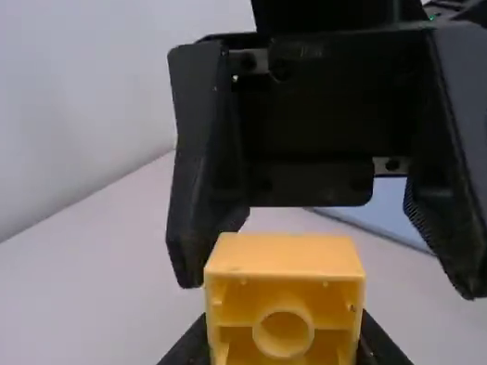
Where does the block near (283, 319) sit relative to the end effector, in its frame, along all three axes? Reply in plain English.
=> 0.0 cm to the left, 1.6 cm up and 1.3 cm back from the fingertips.
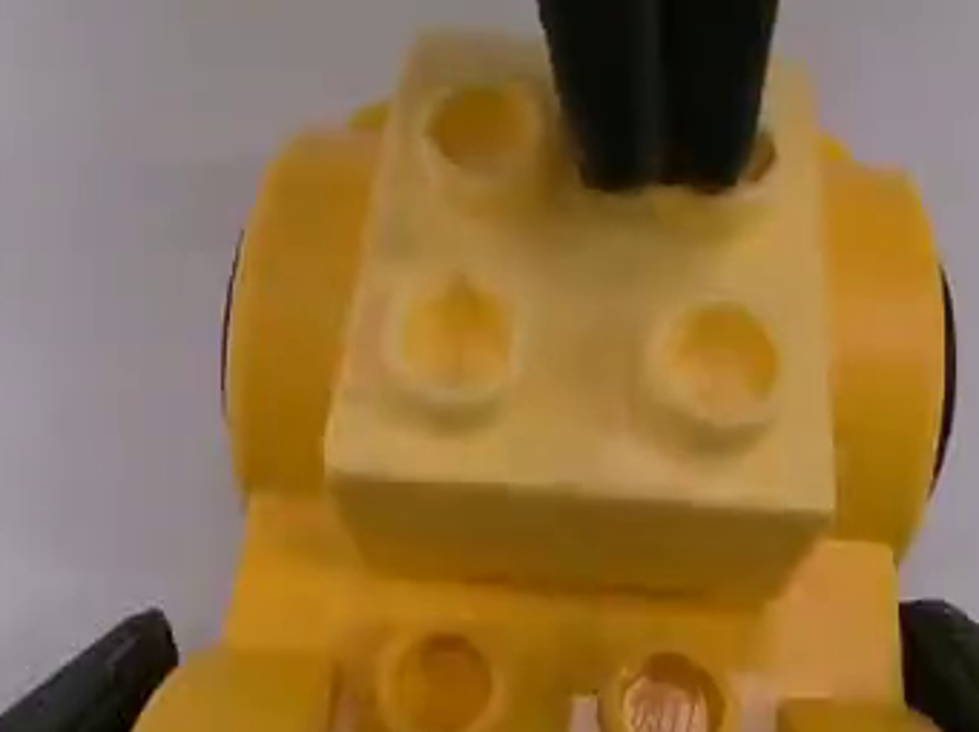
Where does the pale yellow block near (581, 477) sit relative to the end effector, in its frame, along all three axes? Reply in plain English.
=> 0.2 cm to the right, 3.2 cm up and 1.5 cm back from the fingertips.
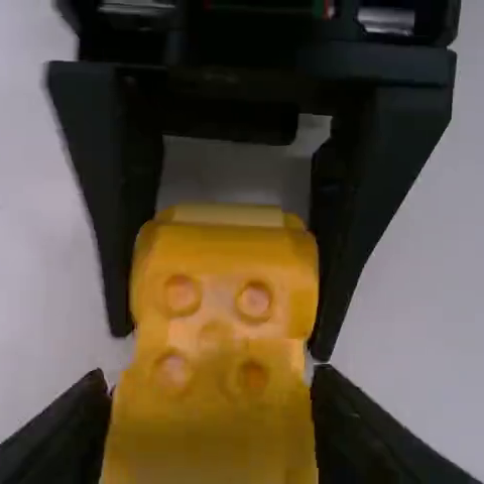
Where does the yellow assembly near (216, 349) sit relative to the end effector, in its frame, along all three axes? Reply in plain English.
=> 0.1 cm to the right, 0.6 cm up and 0.8 cm forward from the fingertips.
